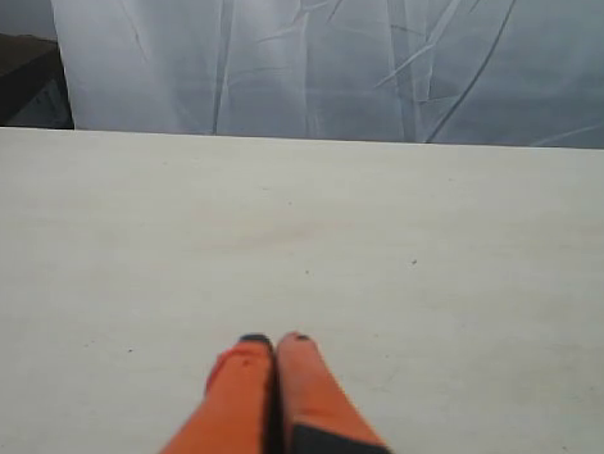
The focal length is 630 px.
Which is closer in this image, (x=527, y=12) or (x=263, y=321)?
(x=263, y=321)

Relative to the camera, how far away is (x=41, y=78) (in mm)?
927

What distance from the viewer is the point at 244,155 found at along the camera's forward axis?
671 millimetres

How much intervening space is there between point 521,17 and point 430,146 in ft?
0.729

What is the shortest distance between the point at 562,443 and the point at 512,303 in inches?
4.88

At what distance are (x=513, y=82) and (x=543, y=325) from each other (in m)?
0.470

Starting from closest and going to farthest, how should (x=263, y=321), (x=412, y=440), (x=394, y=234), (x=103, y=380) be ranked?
1. (x=412, y=440)
2. (x=103, y=380)
3. (x=263, y=321)
4. (x=394, y=234)

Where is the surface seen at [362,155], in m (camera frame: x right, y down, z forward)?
(0.065, -0.077, 0.680)

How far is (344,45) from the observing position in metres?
0.805

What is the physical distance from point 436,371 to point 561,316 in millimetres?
114

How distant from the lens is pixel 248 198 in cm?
58.9

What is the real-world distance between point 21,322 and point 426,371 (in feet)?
0.887

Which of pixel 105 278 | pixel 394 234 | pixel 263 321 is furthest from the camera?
pixel 394 234

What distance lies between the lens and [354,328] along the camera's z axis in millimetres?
433

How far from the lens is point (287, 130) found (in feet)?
2.840

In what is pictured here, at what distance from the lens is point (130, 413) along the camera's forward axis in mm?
361

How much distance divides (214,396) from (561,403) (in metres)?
0.345

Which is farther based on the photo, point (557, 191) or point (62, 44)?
point (62, 44)

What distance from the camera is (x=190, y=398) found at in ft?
1.225

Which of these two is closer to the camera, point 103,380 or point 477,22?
point 103,380

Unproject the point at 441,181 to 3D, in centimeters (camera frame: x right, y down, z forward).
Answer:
(13.8, -4.5, 63.1)

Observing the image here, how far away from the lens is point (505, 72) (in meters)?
0.820

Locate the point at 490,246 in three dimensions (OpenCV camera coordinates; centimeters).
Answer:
(15.4, 1.6, 52.9)
